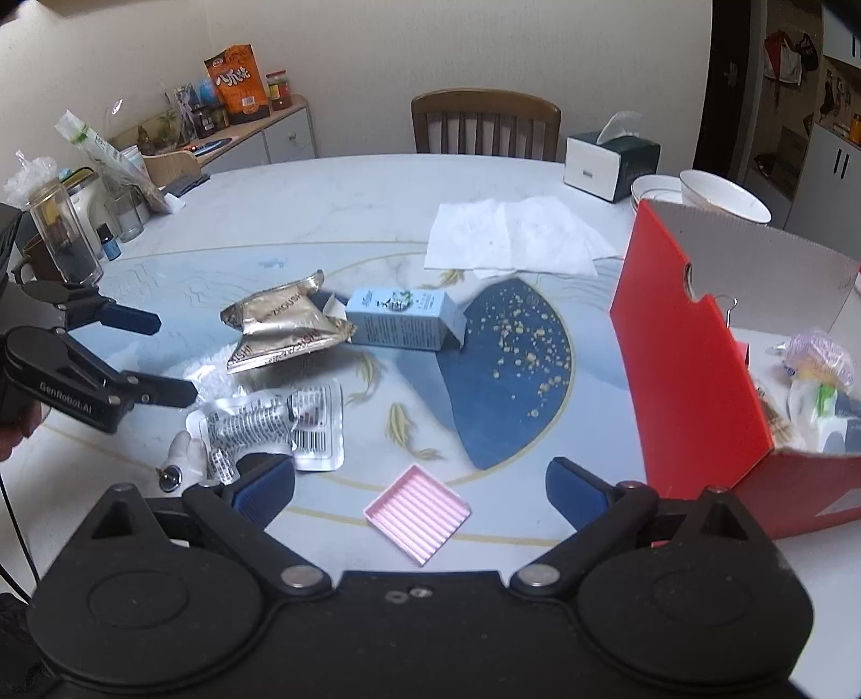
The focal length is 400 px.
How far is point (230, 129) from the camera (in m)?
0.929
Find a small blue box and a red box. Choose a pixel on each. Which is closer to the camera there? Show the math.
Small blue box: pixel (414, 319), depth ≈ 28.0 cm
Red box: pixel (700, 423), depth ≈ 15.8 cm
Compare the depths: 15.8 < 28.0
Closer to the camera: red box
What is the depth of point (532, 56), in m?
0.886
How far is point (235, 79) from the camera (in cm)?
86.5
